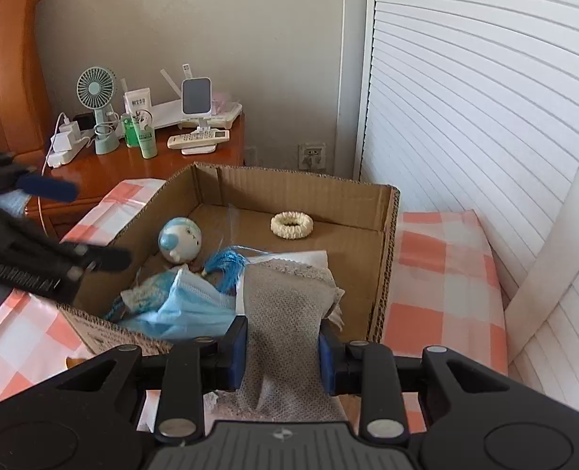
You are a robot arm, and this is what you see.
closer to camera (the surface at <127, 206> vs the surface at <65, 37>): surface at <127, 206>
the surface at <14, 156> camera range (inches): 28
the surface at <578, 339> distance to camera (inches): 9
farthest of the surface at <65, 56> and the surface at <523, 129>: surface at <65, 56>
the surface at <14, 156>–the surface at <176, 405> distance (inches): 38
